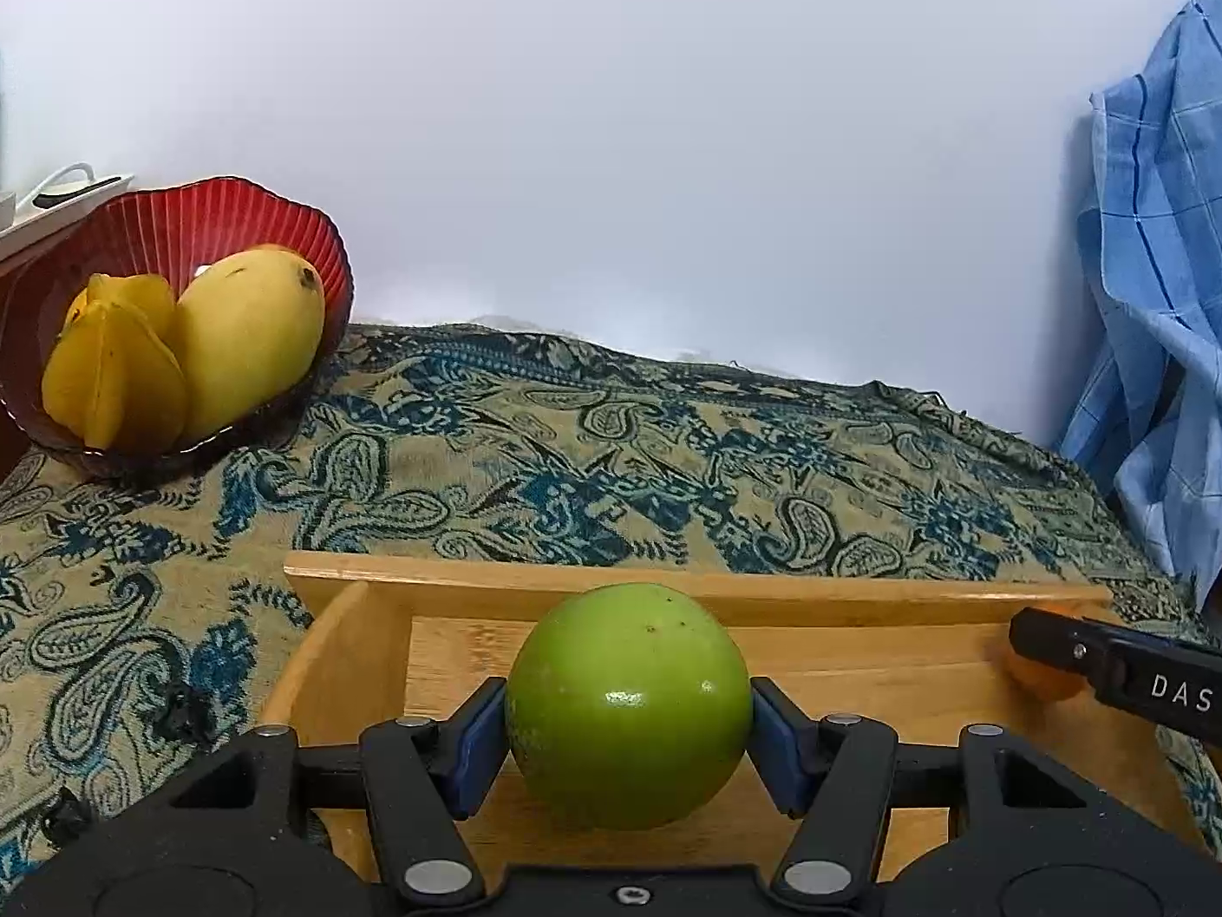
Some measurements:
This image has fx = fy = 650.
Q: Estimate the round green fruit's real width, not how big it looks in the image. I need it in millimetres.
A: 51 mm
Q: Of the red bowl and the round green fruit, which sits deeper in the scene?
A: the red bowl
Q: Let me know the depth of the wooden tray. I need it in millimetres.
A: 198 mm
